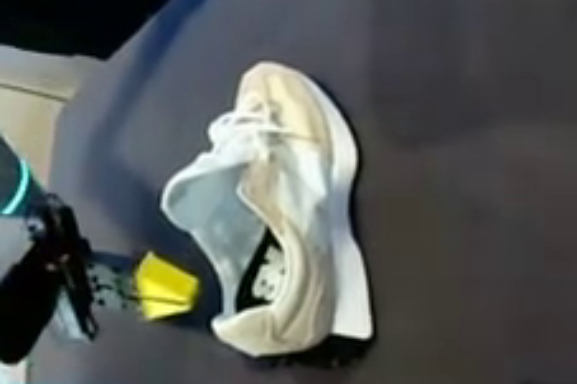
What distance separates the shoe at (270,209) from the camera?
Depth: 40.2 cm.
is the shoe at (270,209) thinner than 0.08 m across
No
